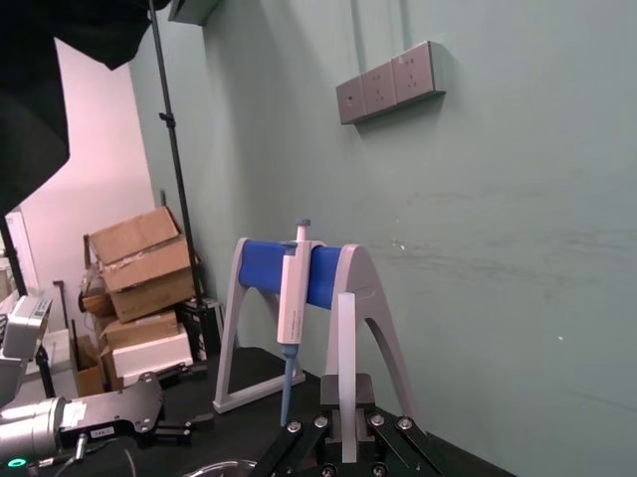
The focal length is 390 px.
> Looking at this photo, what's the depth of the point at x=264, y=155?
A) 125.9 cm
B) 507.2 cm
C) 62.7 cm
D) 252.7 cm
A) 125.9 cm
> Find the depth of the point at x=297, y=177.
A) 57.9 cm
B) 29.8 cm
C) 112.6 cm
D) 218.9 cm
C) 112.6 cm
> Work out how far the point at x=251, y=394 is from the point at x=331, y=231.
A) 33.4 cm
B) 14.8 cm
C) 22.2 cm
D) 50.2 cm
D) 50.2 cm
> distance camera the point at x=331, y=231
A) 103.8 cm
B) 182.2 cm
A) 103.8 cm
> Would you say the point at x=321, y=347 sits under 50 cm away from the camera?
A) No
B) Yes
A) No
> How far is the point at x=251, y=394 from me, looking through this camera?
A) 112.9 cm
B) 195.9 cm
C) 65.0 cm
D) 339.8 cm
C) 65.0 cm
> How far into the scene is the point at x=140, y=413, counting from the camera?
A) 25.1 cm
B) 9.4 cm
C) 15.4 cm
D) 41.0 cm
D) 41.0 cm
